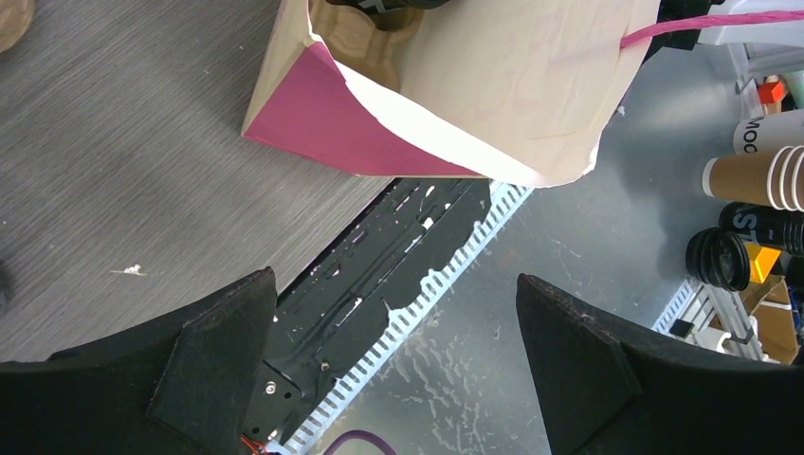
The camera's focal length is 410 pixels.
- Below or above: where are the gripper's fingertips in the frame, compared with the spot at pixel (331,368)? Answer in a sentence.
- The gripper's fingertips appear above the spot at pixel (331,368) in the frame.
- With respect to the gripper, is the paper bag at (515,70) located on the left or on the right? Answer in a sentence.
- The side of the gripper that the paper bag at (515,70) is on is the right.
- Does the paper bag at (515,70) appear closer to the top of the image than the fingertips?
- Yes.
